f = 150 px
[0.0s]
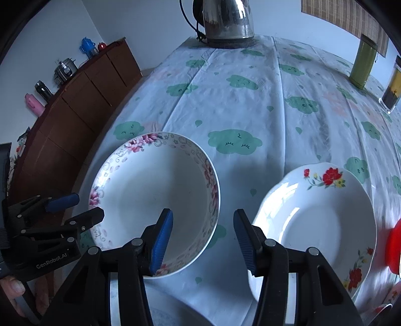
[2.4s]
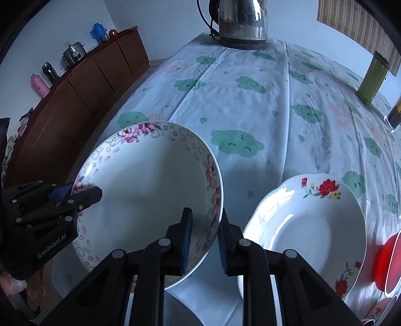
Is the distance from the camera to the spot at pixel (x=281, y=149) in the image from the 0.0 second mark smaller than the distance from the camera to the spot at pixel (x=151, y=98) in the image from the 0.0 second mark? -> Yes.
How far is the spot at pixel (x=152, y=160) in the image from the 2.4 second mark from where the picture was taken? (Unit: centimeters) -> About 16.7 cm from the camera.
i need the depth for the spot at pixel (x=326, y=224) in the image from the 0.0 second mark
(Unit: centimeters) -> It's 13.0 cm away.
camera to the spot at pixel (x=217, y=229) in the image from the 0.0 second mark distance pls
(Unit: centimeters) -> 15.7 cm.
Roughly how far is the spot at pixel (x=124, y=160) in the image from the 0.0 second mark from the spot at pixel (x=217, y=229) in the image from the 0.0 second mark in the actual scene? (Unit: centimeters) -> My estimate is 15.2 cm.
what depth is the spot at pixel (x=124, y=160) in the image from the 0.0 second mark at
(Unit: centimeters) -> Somewhere near 19.7 cm.
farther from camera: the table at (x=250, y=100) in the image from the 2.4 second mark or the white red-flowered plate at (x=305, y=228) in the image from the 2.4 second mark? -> The table is the more distant one.
